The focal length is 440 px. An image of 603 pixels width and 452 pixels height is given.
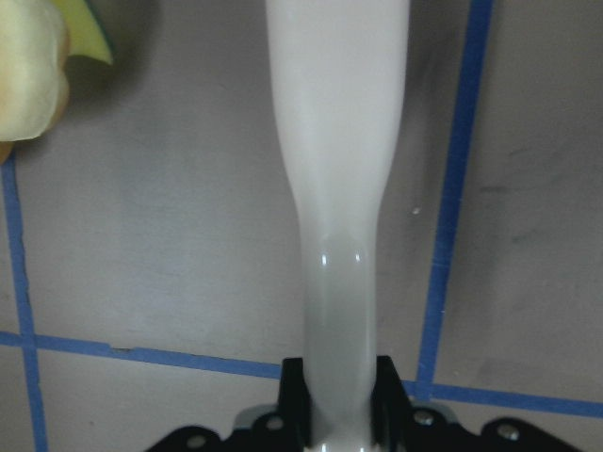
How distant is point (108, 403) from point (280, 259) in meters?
0.153

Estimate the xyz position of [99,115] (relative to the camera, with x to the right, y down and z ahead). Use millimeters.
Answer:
(-109, -57, 229)

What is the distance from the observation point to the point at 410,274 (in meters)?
0.236

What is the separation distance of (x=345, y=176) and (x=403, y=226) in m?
0.117

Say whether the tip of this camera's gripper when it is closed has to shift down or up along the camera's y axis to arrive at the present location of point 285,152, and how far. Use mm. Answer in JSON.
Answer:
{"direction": "up", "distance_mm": 81}

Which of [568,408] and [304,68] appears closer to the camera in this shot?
[304,68]

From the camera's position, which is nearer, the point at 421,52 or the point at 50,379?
the point at 421,52

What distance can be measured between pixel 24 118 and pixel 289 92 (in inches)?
5.44

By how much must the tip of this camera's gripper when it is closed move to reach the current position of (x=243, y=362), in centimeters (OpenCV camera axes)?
(-4.9, 2.3, 10.1)

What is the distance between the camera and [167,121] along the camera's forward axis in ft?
0.743

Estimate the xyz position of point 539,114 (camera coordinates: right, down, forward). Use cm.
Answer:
(11.1, -5.2, 20.8)

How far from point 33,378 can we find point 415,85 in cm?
29.1

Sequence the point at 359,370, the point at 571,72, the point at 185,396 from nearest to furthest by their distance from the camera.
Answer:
the point at 359,370 < the point at 571,72 < the point at 185,396

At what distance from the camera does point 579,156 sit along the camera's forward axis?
21.1 cm

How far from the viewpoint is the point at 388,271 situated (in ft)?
0.776

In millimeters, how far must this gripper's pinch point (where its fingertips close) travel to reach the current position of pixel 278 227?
99

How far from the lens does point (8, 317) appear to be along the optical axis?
26.9cm

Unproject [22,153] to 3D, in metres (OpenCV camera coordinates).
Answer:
(-0.157, -0.039, 0.239)

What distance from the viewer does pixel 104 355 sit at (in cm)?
26.9

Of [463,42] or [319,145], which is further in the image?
[463,42]

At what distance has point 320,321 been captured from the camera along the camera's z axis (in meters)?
0.128

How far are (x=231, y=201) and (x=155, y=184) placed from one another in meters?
0.042

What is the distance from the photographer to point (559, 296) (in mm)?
230

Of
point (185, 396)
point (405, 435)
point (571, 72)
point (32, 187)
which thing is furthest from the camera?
point (185, 396)

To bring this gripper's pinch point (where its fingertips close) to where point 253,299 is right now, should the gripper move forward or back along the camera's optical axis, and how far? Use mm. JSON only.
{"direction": "forward", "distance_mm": 89}

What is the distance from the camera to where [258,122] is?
22.2 centimetres

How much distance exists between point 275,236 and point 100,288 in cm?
11.1
